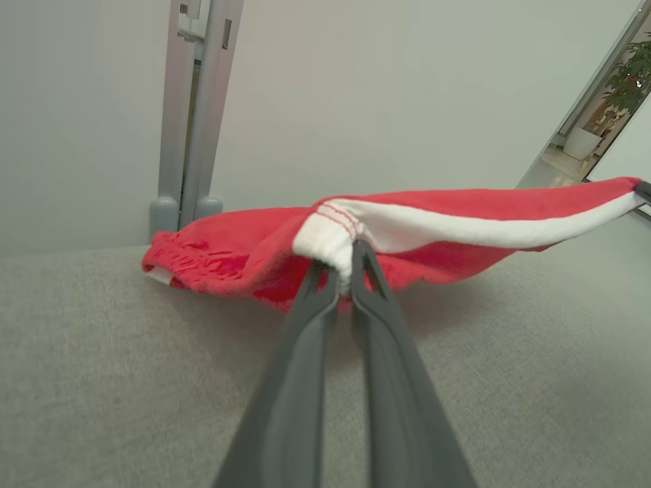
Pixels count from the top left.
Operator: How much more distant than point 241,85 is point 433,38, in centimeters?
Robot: 9.9 centimeters.
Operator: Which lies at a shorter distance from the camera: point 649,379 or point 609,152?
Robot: Point 649,379.
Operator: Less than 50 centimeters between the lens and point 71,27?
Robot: Yes.
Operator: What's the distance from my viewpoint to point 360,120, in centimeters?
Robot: 60.2 centimeters.
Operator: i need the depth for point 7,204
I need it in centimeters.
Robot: 41.2 centimeters.
